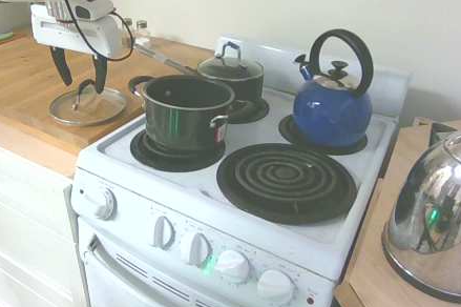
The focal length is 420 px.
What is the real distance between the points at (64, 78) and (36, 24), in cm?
12.6
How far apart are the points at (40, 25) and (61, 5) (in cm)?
11.1
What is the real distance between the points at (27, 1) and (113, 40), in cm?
17.1
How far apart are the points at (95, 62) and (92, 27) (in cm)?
8.4
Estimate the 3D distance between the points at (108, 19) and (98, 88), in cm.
15.8
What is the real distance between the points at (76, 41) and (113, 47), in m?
0.084
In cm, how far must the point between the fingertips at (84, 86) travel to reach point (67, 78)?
4.3
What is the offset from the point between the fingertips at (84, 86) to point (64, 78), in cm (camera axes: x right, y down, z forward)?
-4.3, -1.8, -0.3
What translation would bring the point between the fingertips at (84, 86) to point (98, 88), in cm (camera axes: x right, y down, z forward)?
3.8, 0.7, -3.2
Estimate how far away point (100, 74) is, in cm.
86.6
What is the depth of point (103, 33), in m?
0.784
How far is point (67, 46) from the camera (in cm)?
85.0
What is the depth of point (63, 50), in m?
0.888
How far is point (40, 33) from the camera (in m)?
0.865
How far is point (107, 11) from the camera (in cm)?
78.9
